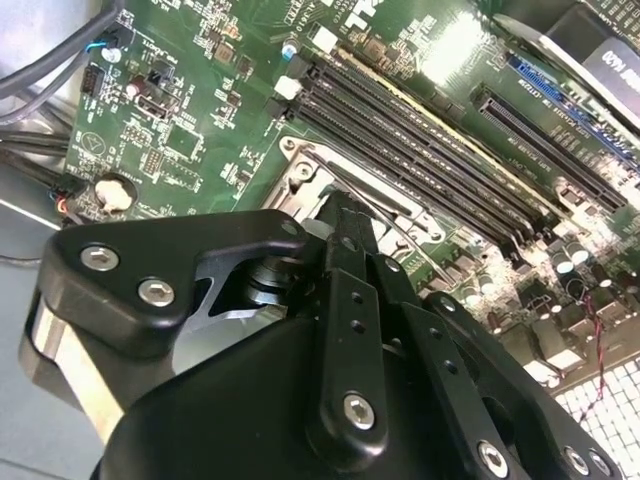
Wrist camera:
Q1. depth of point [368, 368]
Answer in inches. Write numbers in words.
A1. three inches

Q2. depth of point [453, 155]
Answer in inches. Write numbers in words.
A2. seven inches

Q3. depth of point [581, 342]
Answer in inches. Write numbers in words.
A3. nine inches

